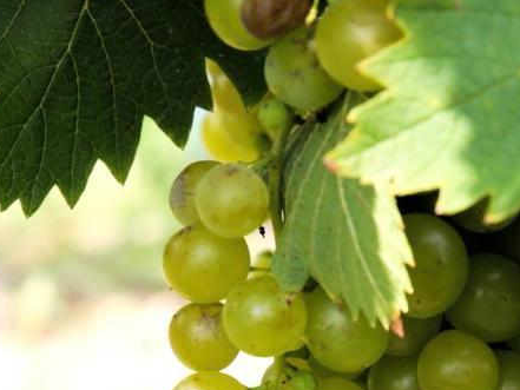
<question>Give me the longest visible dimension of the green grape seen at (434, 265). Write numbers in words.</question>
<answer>sixteen millimetres</answer>
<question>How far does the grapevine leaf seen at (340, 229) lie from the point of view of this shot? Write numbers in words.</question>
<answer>three hundred fifty-eight millimetres</answer>
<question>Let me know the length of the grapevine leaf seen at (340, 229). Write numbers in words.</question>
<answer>thirty-two millimetres</answer>
